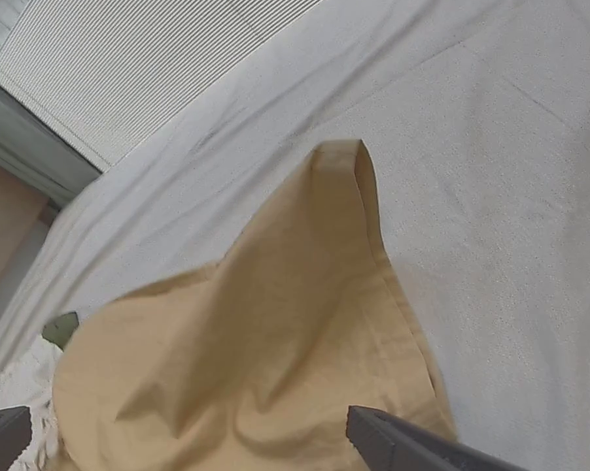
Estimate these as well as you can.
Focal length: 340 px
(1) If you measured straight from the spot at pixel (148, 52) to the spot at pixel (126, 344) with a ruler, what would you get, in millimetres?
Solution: Looks like 1076 millimetres.
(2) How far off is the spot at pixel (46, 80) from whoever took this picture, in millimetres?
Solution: The depth is 989 millimetres.
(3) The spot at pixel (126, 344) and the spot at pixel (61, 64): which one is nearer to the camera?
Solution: That's the spot at pixel (126, 344).
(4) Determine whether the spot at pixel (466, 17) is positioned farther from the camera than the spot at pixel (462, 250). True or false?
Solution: true
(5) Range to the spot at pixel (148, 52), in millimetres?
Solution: Maybe 1019 millimetres.
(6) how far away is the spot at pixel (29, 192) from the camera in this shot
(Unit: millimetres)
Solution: It's about 1134 millimetres away.
